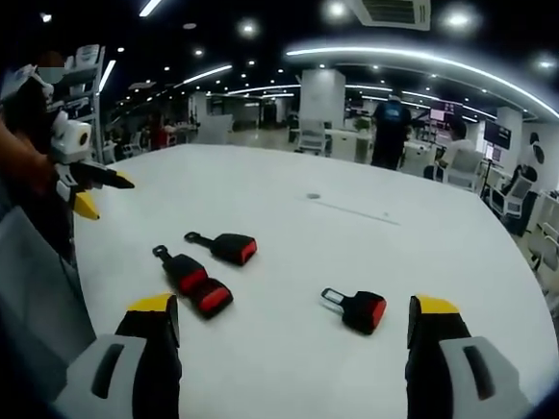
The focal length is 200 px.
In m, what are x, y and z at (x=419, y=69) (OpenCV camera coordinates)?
(2.872, -2.947, 2.722)

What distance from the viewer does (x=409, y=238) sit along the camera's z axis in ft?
1.352

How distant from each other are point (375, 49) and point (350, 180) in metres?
3.790

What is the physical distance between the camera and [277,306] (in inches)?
10.07

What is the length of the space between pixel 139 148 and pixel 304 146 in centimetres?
367.6

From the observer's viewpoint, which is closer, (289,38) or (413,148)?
(413,148)

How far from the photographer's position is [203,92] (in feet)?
15.810

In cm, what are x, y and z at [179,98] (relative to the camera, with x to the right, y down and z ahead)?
(-282.1, -310.7, 459.4)

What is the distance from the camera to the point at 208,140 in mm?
1582

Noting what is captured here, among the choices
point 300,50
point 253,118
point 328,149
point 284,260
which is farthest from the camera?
point 253,118

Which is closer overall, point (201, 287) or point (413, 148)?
point (201, 287)

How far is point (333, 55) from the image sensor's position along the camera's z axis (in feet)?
10.751

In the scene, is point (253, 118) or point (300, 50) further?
point (253, 118)

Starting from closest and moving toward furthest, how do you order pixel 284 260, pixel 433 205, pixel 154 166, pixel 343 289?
pixel 343 289
pixel 284 260
pixel 433 205
pixel 154 166

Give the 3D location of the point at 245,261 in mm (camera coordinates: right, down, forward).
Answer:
(-57, 88, 333)

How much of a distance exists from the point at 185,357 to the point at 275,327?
0.394ft

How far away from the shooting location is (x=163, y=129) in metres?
3.840

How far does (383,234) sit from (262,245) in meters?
0.278

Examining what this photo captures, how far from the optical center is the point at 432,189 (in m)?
0.790

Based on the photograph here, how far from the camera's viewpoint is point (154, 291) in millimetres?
256

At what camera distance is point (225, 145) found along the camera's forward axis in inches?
62.30

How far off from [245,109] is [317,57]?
2.599 metres

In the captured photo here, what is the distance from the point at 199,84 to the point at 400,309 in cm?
622.4
